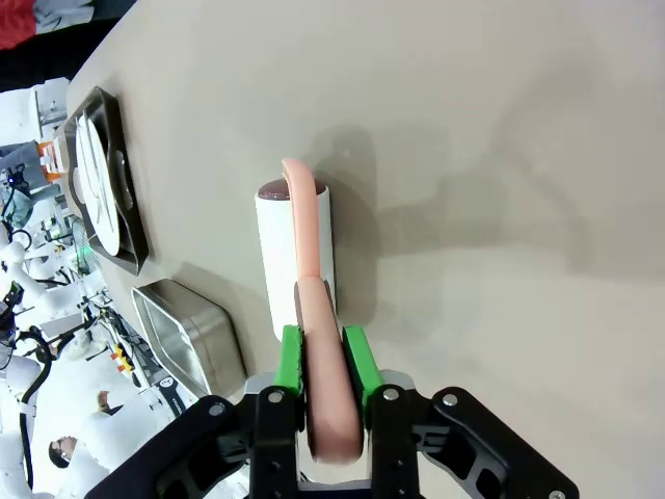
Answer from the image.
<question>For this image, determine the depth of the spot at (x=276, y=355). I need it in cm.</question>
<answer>around 35.0 centimeters</answer>
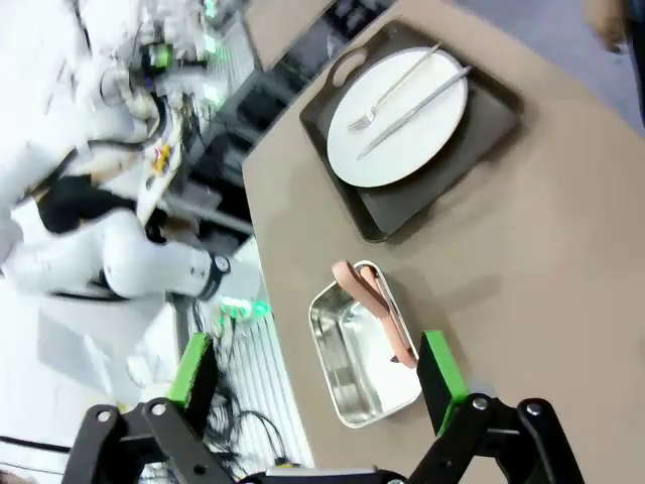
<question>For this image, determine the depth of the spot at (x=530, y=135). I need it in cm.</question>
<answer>around 38.5 centimeters</answer>
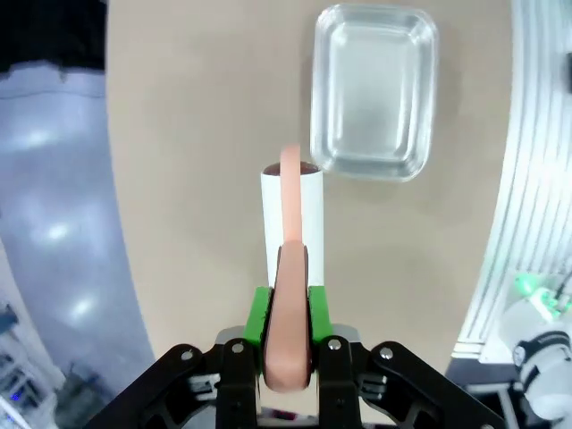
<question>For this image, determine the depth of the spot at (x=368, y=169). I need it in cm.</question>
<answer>around 35.9 centimeters</answer>
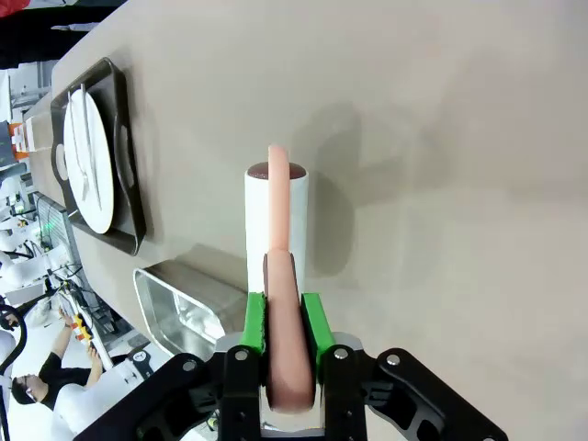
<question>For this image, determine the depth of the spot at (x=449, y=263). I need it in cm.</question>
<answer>around 20.7 centimeters</answer>
